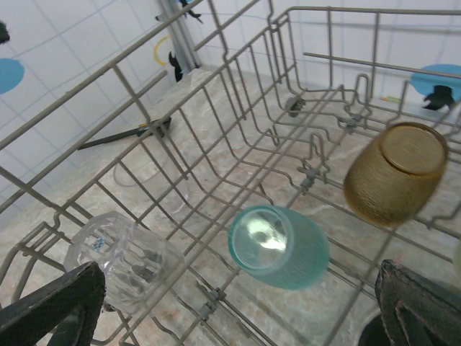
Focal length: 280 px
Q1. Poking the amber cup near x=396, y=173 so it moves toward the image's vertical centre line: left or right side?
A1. right

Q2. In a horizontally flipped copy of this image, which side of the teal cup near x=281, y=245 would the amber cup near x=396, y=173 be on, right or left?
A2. left

